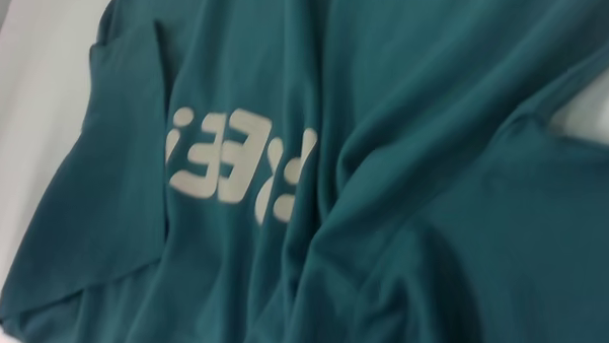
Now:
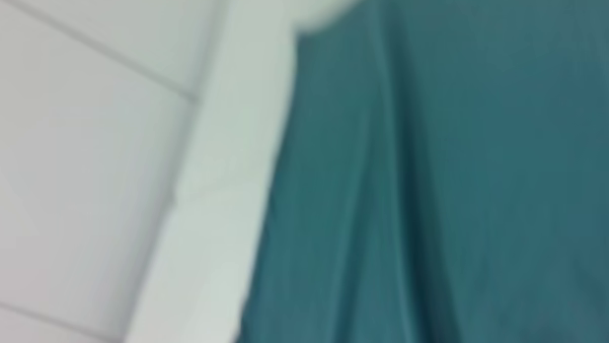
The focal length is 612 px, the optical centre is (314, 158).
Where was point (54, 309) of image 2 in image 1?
out of view
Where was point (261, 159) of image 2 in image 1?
out of view
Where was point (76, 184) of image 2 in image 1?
out of view
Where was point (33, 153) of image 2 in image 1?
out of view
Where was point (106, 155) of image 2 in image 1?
out of view
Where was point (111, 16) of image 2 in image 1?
out of view
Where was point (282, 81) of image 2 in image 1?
out of view
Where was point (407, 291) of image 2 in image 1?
out of view
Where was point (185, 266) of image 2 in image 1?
out of view
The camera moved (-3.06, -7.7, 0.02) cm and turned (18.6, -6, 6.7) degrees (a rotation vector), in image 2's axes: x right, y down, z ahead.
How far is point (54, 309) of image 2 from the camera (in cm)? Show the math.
In image 1: out of view, so can't triangulate
Depth ≈ 83.9 cm
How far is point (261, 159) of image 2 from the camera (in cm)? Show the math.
In image 1: out of view, so can't triangulate
Depth ≈ 65.3 cm
